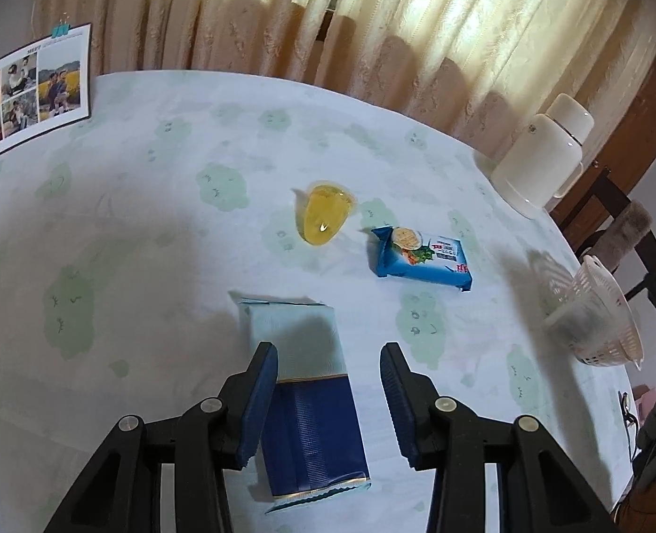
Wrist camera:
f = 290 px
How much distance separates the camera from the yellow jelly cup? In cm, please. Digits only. 22.1
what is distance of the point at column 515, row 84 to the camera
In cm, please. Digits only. 75.8
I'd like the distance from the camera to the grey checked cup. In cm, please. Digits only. Grey checked cup not found.
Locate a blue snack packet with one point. column 420, row 257
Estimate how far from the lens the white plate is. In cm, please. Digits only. No white plate in this image.
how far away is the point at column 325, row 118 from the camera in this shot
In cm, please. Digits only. 38.6
